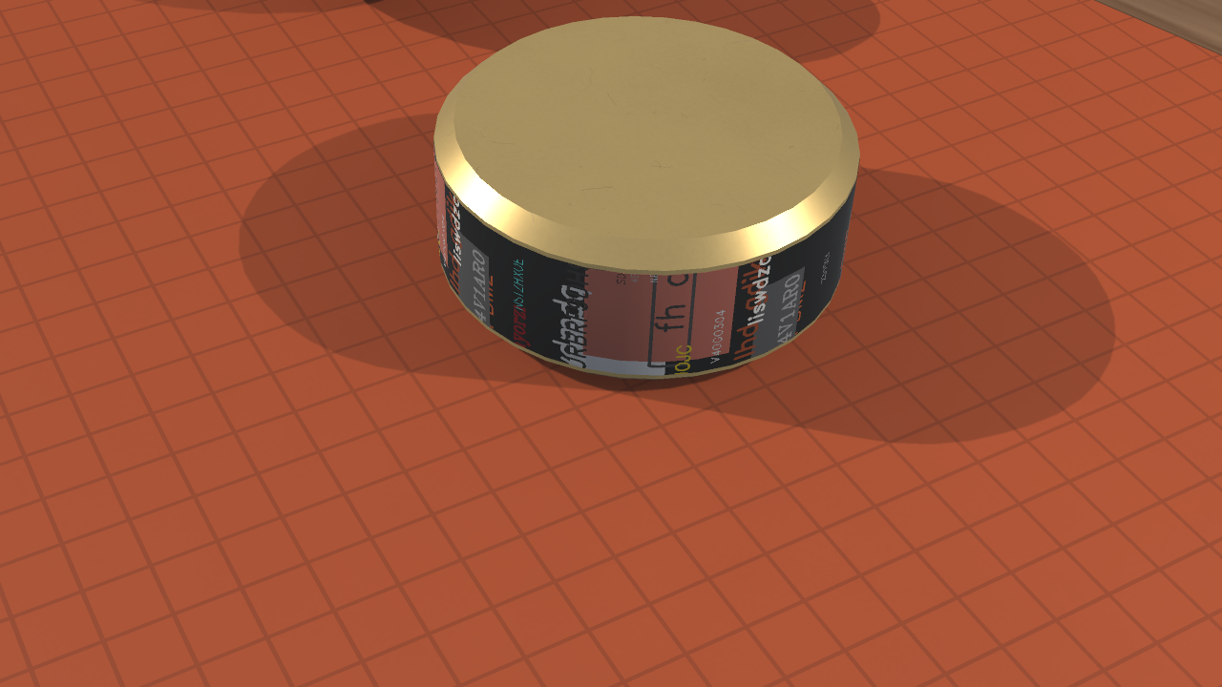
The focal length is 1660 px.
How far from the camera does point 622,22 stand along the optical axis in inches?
14.03

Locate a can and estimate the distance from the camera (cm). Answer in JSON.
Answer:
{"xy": [643, 196], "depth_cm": 31.1}

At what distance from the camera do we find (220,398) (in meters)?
0.32

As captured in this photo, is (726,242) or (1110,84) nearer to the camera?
(726,242)

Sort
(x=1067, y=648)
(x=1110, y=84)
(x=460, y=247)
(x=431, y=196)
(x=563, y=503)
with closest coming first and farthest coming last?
(x=1067, y=648)
(x=563, y=503)
(x=460, y=247)
(x=431, y=196)
(x=1110, y=84)

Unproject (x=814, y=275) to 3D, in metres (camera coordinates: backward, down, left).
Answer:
(-0.322, -0.013, -0.039)

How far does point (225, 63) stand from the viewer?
403 millimetres

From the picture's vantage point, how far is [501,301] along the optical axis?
0.32 metres

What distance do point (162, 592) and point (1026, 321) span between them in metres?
0.18

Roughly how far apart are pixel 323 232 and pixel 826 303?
0.11m

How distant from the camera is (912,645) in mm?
279

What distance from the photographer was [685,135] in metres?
0.33

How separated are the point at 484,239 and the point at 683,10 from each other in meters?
0.14

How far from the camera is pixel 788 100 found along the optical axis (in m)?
0.34

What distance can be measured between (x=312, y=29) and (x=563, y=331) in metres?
0.14

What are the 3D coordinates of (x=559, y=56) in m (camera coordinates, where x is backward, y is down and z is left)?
(-0.346, -0.060, 0.011)

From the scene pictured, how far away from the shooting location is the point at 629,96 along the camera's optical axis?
1.101ft
